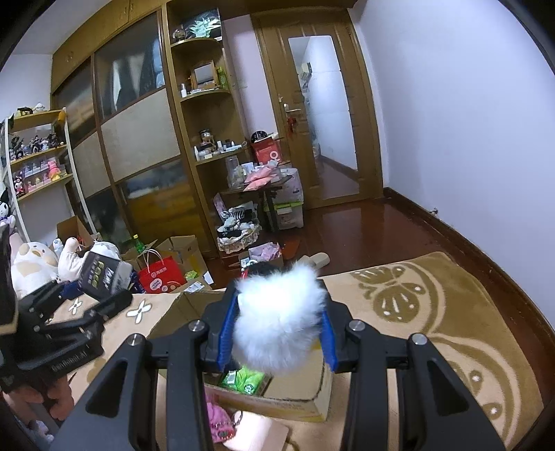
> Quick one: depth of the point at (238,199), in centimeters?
159.7 centimeters
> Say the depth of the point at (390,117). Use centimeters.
148.1 centimeters
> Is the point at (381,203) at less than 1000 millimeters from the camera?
No
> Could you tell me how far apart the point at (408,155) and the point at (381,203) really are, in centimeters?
59.0 centimeters
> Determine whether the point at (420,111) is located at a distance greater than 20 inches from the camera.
Yes
